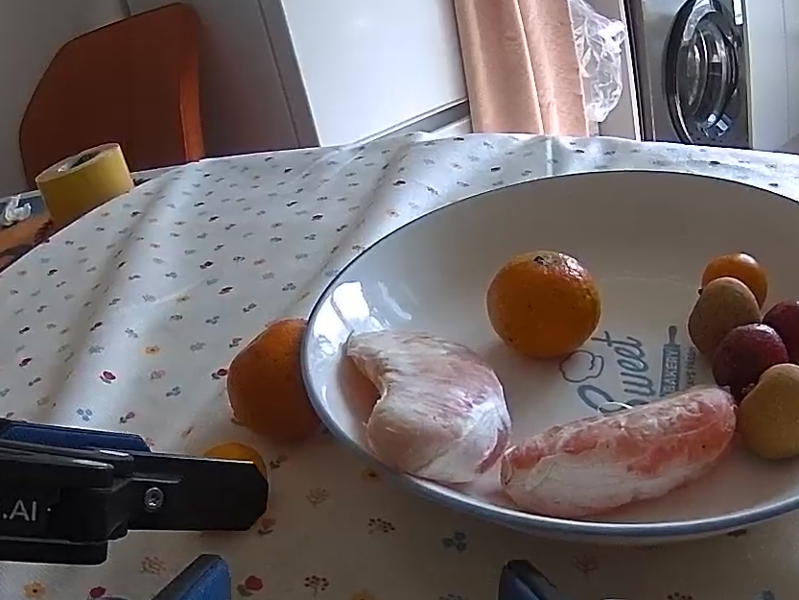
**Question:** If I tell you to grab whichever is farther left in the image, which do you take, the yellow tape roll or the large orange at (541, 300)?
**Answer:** The yellow tape roll

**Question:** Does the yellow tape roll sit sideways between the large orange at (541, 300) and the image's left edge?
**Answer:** Yes

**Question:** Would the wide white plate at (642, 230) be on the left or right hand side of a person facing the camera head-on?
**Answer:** Left

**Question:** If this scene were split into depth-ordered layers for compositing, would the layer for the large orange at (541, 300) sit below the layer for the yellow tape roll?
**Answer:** No

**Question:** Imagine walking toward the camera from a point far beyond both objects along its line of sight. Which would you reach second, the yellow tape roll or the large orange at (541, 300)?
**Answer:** The large orange

